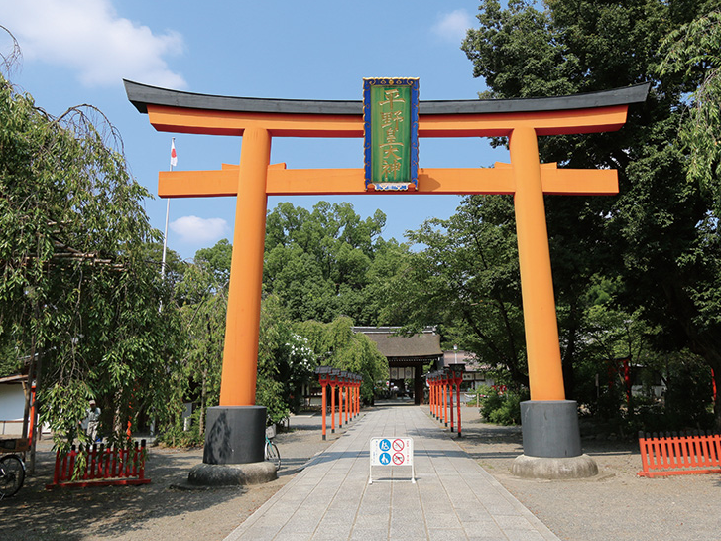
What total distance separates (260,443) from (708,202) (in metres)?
10.3

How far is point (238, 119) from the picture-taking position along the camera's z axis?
10.8 m

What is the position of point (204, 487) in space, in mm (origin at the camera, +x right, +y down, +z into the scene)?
(-2583, 3620, 9273)

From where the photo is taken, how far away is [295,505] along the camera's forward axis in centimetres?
762

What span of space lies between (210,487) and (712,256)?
35.1 feet

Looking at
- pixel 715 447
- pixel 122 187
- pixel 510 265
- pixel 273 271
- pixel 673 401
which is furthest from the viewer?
pixel 273 271

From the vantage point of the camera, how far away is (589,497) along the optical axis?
7.89 m

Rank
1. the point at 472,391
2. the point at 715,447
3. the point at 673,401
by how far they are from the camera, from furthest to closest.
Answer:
the point at 472,391
the point at 673,401
the point at 715,447

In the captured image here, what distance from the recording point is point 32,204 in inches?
266

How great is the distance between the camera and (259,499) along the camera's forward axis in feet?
27.4

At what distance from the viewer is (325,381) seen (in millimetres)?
19048

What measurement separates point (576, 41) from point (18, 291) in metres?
12.6

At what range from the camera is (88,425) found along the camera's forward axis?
18055 millimetres

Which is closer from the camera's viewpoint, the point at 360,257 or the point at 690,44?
the point at 690,44

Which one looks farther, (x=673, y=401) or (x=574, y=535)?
(x=673, y=401)

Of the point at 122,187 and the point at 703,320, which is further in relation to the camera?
the point at 703,320

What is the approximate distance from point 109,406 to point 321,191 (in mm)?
5295

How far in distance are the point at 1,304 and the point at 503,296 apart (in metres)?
10.8

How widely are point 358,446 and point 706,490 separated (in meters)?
9.35

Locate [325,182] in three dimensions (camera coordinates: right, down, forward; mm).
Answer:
(-663, -1716, 10654)

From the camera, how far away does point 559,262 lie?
12.3 m

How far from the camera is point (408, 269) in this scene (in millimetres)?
18081

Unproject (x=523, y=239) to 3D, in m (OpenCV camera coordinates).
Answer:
(3.12, -0.59, 10.29)
